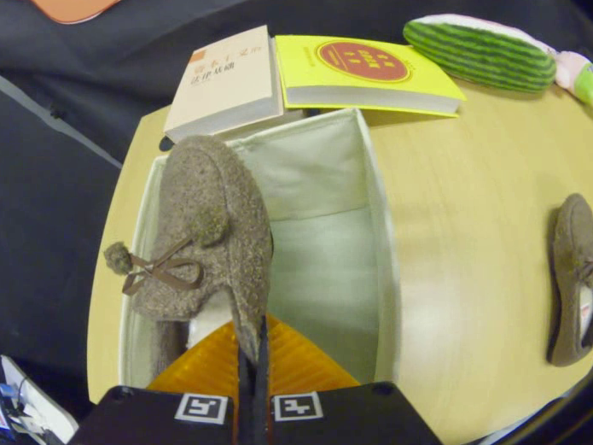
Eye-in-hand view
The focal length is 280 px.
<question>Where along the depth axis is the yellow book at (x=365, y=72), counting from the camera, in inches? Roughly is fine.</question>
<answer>12in</answer>
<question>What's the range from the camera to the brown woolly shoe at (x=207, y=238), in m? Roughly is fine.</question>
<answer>0.12m</answer>
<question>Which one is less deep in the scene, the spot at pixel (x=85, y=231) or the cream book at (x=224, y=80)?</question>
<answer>The cream book at (x=224, y=80)</answer>
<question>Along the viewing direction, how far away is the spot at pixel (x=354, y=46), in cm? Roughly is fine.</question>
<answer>34cm</answer>
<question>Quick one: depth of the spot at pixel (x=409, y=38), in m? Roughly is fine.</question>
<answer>0.34m</answer>
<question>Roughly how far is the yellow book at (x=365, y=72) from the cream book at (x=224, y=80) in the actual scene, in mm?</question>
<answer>195mm</answer>
